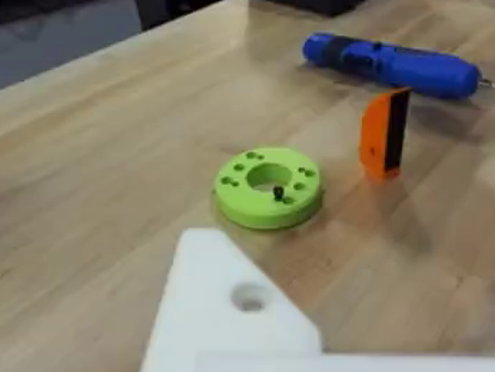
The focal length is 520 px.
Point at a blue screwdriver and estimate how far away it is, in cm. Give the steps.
Position in the image: (438, 75)
Edge pixels: (304, 50), (478, 82)
Size in the image = sqrt((478 - 304)**2 + (82 - 50)**2) = 177 px
Physical size ~ 20.2 cm
Distance from the camera = focal length * physical size / size in the image = 520 * 20.2 / 177 = 59.3 cm
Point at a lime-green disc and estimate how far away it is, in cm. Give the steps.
Position in the image: (262, 208)
Edge pixels: (215, 188), (321, 188)
Size in the image = 321 - 215 = 106 px
Physical size ~ 8.5 cm
Distance from the camera = focal length * physical size / size in the image = 520 * 8.5 / 106 = 41.7 cm
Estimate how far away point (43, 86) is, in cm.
58.7
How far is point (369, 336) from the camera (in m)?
0.335
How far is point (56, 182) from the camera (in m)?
0.453
